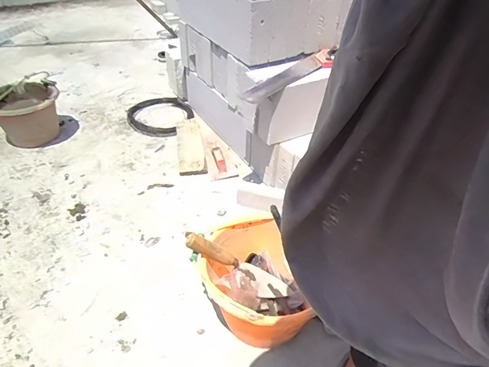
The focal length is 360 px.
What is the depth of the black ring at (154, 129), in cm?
164.3
